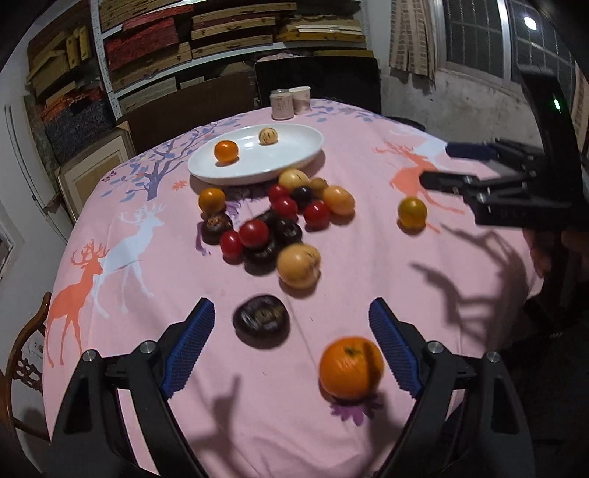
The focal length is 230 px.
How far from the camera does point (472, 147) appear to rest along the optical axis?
0.17 metres

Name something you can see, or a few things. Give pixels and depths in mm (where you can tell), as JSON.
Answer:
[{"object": "pale round fruit", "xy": [268, 136], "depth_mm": 438}, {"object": "white plate", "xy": [295, 162], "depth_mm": 317}, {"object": "lone orange-yellow fruit", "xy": [412, 211], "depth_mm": 234}, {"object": "dark fruit", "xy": [261, 320], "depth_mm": 175}, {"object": "wooden chair", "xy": [24, 363]}, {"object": "orange fruit", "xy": [225, 151], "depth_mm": 386}]

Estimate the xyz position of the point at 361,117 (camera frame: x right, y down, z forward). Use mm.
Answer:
(195, -346, 537)

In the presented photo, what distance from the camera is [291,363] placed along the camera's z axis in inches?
6.39

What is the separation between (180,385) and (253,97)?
1590mm

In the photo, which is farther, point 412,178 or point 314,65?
point 314,65

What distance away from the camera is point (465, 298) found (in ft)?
0.56

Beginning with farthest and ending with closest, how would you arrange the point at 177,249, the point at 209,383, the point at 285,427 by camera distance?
the point at 177,249 > the point at 209,383 > the point at 285,427

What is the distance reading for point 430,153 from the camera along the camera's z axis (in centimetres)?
38.6

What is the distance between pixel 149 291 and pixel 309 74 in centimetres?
156.9

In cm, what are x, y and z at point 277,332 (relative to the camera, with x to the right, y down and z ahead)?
(-1.1, 7.3, 17.2)

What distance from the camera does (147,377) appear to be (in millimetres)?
53

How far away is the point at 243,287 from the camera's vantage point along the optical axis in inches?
8.67

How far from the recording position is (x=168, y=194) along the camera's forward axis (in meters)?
0.37

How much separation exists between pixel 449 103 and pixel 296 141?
1415mm

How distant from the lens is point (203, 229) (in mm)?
265

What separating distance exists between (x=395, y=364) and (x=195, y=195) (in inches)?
14.64

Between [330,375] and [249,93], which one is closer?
[330,375]
